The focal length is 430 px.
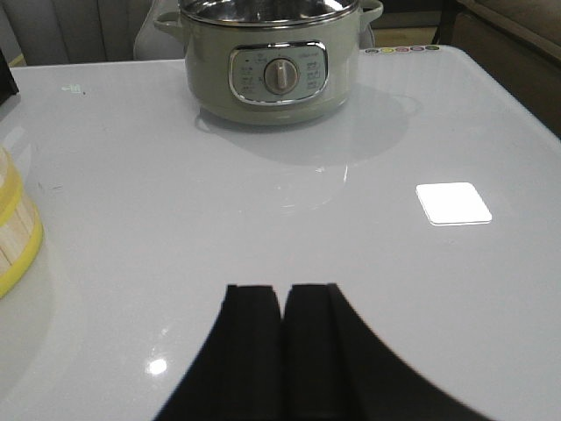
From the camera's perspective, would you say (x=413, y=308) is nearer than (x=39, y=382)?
No

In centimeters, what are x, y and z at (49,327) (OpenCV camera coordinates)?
(-18.3, 10.2, 35.0)

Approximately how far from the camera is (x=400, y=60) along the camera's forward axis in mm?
773

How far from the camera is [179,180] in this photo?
0.504 m

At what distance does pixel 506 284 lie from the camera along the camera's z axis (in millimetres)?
370

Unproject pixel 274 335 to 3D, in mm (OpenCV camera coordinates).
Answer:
(-1, 31, 99)

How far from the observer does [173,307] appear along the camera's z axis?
361mm

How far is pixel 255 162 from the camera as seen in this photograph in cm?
52.7

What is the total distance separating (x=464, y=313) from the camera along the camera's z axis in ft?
1.141

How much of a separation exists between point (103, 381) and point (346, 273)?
209mm

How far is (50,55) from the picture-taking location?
4.583 feet

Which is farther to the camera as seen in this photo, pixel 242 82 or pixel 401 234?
pixel 242 82

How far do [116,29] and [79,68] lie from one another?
68.0cm

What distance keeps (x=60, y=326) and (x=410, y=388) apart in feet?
1.126

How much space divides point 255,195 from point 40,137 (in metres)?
0.331

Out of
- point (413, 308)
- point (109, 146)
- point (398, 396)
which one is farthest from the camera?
point (109, 146)

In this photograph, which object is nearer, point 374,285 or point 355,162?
point 374,285

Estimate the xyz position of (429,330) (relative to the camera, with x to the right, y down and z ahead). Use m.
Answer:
(0.117, 0.101, 0.337)

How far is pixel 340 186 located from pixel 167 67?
1.486 ft

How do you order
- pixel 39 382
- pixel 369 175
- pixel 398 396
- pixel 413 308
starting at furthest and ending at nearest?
pixel 369 175
pixel 413 308
pixel 39 382
pixel 398 396

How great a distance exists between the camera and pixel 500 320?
342mm

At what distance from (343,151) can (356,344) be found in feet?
1.518

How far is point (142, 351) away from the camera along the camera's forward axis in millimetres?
330
